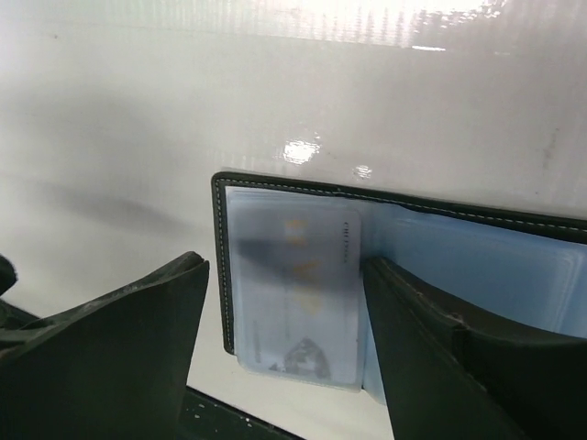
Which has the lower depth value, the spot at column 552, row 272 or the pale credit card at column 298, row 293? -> the spot at column 552, row 272
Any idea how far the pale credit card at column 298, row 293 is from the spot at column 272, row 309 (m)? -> 0.018 m
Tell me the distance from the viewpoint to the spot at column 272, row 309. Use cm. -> 17.3 cm
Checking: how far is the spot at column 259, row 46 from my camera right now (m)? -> 0.137 m
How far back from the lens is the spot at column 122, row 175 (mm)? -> 190 mm
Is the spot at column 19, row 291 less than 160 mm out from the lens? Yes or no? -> no
